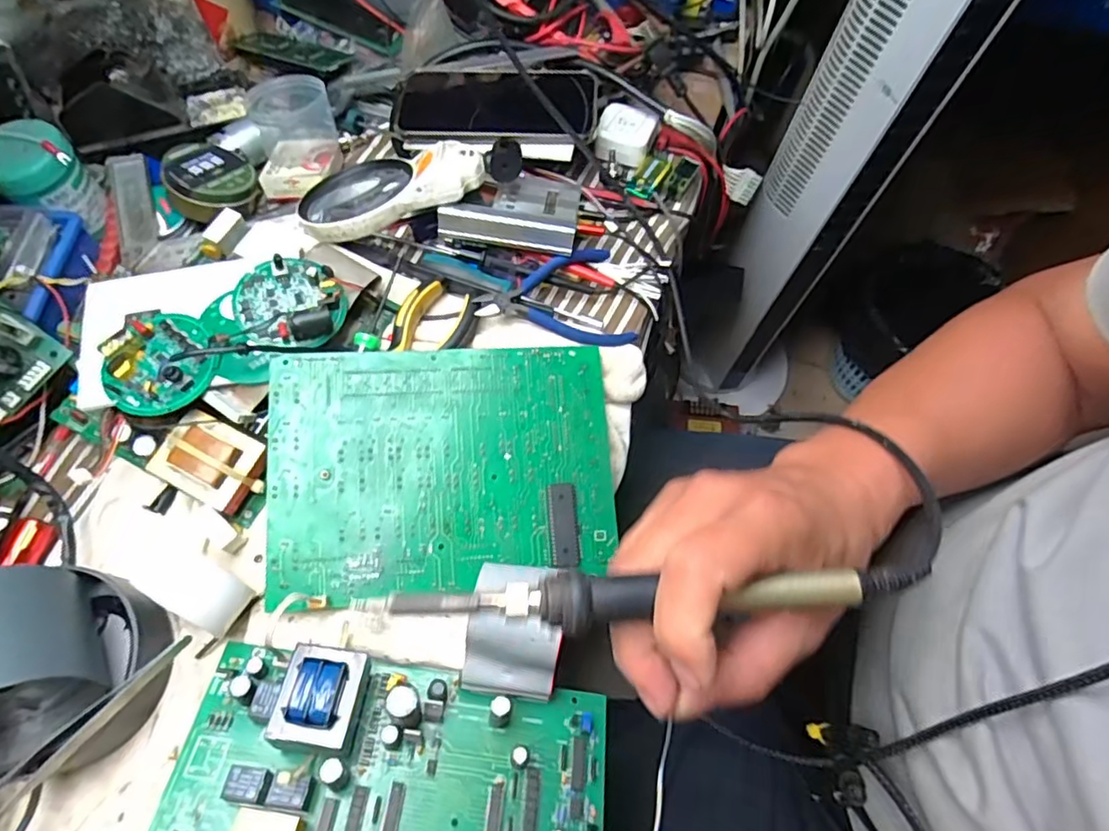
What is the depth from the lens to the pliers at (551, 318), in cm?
44.8
